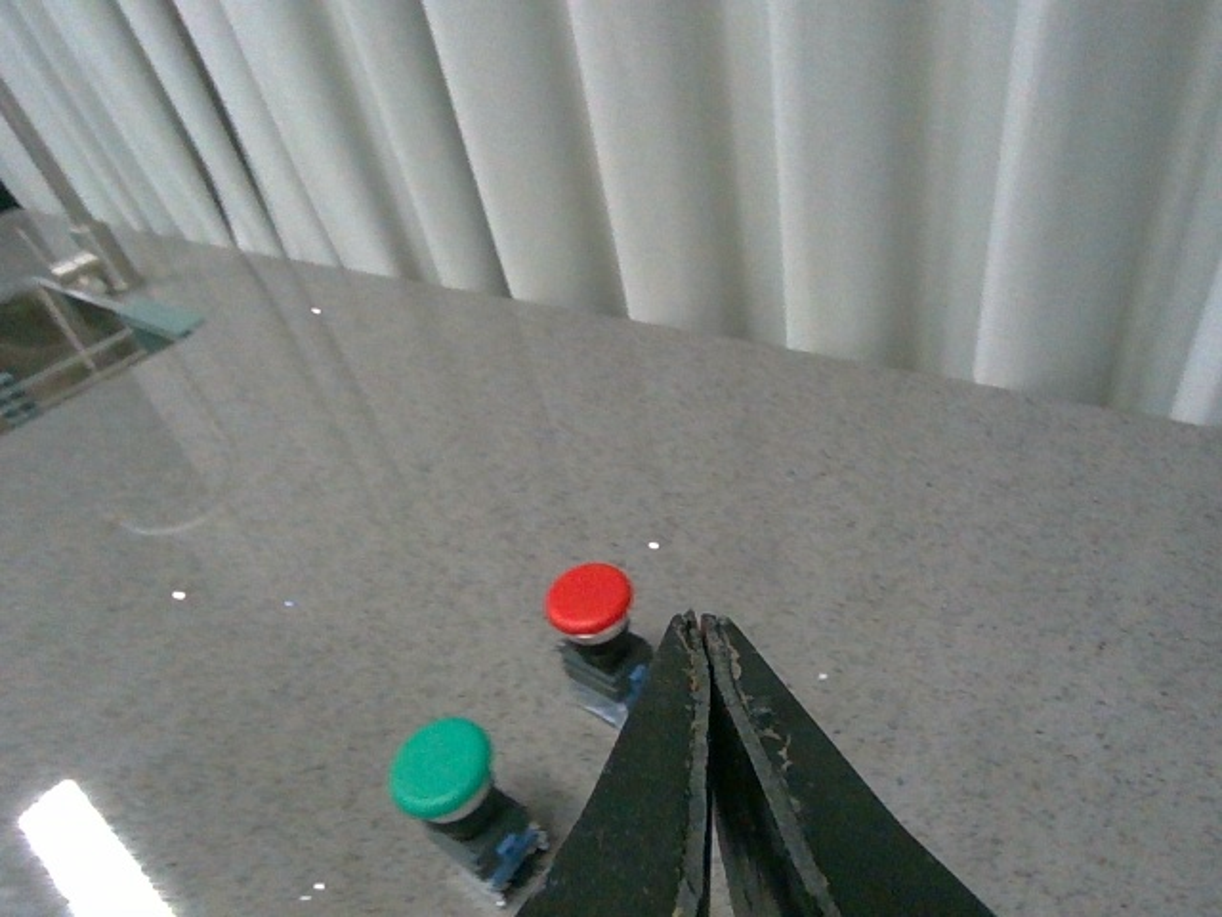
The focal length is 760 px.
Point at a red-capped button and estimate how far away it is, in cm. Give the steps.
Position in the image: (587, 602)
Opposite edges: (547, 599), (631, 599)
Apparent size = 631 - 547 = 84 px
True size: about 3.5 cm
Depth = focal length * true size / apparent size = 760 * 3.5 / 84 = 31.7 cm
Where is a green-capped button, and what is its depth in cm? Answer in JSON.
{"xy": [443, 765], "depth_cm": 26.9}
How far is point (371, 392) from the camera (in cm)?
66.9
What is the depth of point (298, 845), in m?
0.341
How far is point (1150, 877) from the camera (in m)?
0.267
